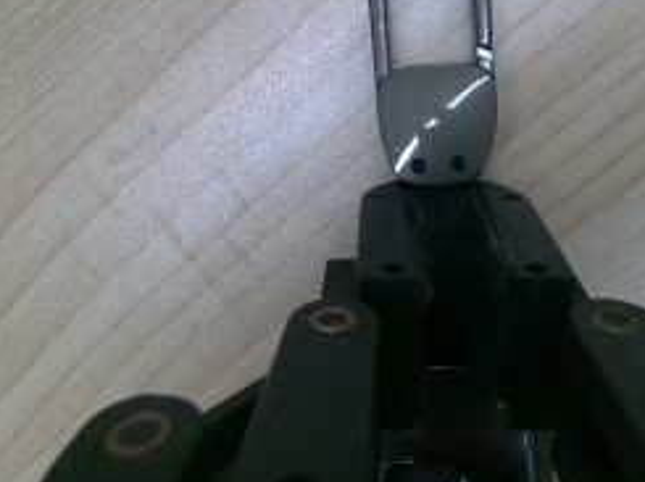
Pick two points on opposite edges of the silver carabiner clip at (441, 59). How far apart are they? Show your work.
Actual span ≈ 2.1 cm
Edge pixels: (375, 64), (491, 57)
Span in pixels = √((491 - 375)² + (64 - 57)²) = 116 px
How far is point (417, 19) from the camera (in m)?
0.10
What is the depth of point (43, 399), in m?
0.12
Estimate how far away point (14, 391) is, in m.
0.12
